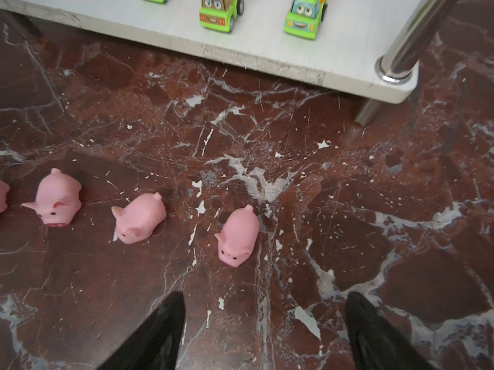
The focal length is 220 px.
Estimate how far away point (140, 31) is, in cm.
21.6
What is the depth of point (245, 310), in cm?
18.9
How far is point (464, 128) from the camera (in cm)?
24.4
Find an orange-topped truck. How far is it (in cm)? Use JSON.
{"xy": [306, 14], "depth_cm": 18.5}
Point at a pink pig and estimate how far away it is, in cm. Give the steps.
Location: (236, 237)
Edge pixels: (220, 259), (255, 215)
Apparent size = √((255 - 220)² + (259 - 215)²) = 56 px
Physical size ≈ 4.5 cm
Distance = focal length · physical size / apparent size = 220 · 4.5 / 56 = 17.7 cm
